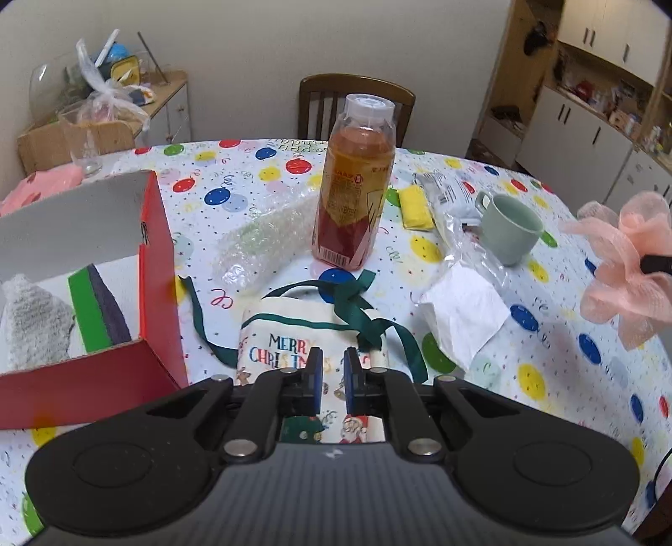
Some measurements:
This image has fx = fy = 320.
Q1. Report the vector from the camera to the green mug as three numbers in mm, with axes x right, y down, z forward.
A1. (230, -69, 362)

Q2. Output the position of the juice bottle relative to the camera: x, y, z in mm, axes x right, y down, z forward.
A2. (22, -85, 287)

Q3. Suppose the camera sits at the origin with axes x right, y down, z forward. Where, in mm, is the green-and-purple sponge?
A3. (-193, 25, 200)

